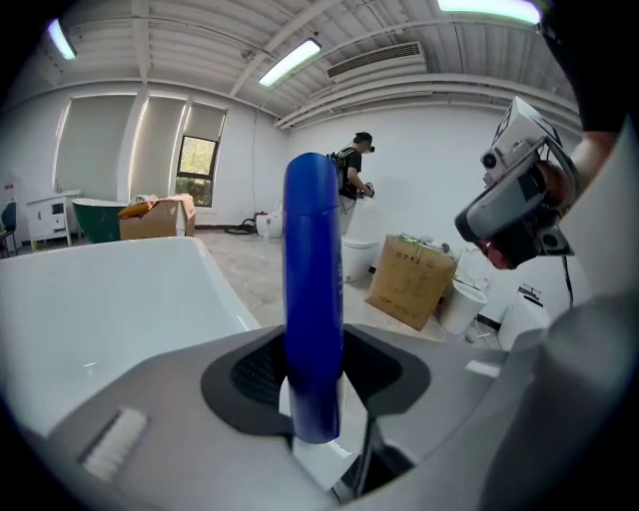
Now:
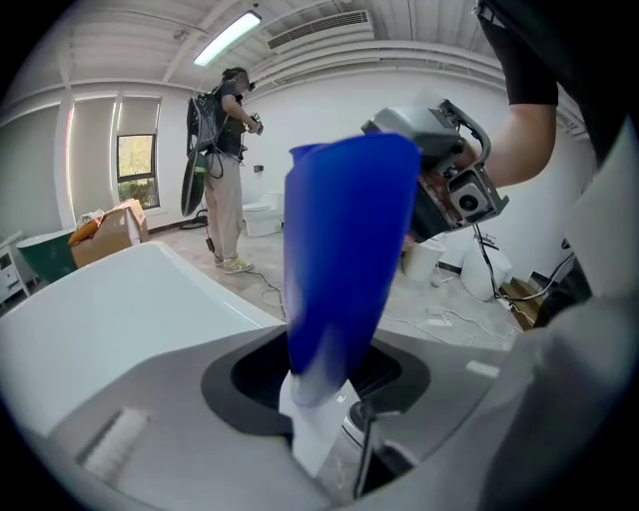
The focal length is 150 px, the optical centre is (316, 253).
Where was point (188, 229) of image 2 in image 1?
[232, 233]
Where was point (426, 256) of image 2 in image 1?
[466, 307]
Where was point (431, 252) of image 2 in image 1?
[472, 302]
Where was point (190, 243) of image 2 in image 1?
[230, 246]
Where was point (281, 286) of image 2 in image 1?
hidden
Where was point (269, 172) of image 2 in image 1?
hidden
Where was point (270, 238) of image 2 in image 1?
hidden
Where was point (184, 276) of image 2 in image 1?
[207, 281]
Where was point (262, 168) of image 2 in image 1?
hidden
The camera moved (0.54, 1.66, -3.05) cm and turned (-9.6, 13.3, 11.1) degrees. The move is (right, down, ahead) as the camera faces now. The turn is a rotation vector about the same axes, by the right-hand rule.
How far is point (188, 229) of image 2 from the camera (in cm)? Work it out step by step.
Same point in image 1: (232, 233)
Lens distortion: too large to triangulate
Estimated depth ≈ 228.6 cm
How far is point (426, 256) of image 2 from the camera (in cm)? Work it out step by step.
Same point in image 1: (466, 307)
Lens distortion: too large to triangulate
Estimated depth ≈ 123.1 cm
